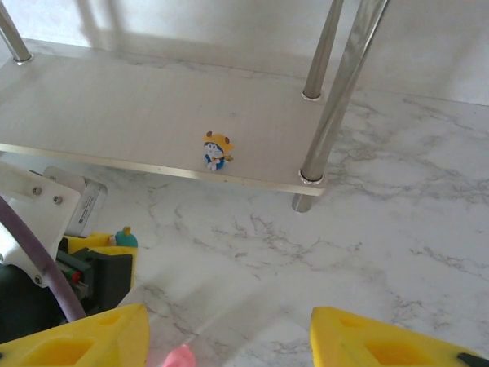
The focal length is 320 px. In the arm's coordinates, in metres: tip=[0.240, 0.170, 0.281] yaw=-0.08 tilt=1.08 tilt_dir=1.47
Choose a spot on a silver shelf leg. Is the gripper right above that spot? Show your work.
Silver shelf leg: pixel (370, 12)
Going straight down, the gripper lands: below the picture
Error right in the picture ≈ 0.103 m
Error up in the picture ≈ 0.223 m
Picture right, in the arm's axes = (cos(yaw), sin(yaw)) = (cos(-0.08), sin(-0.08)) = (0.997, -0.080)
Picture up, in the arm's axes = (-sin(yaw), cos(yaw)) = (0.080, 0.997)
Move = error right × picture right + error up × picture up = 0.103 × (0.997, -0.080) + 0.223 × (0.080, 0.997) = (0.121, 0.214) m
Target = tip + move = (0.240, 0.170) + (0.121, 0.214) = (0.361, 0.384) m
Distance to move = √(0.121² + 0.214²) = 0.246 m
Lined up (within 0.02 m)? 0.246 ≥ 0.02, so no
